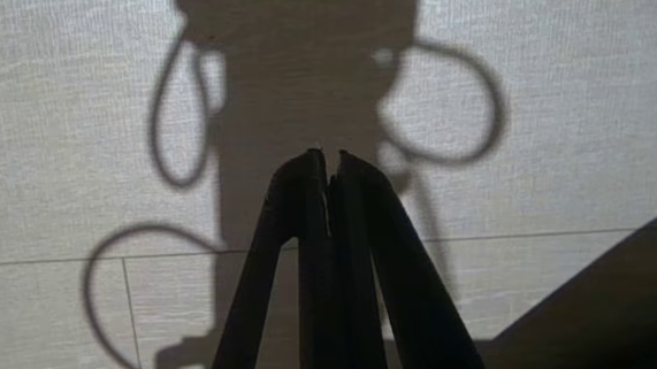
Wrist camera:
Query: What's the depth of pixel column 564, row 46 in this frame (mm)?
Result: approximately 440 mm
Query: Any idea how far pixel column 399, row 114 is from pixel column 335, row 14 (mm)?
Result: approximately 70 mm
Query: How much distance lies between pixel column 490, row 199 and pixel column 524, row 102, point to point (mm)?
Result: approximately 62 mm
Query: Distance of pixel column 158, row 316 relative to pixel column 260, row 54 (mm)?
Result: approximately 186 mm
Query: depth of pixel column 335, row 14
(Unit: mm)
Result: approximately 424 mm
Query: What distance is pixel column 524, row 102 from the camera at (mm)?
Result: approximately 450 mm
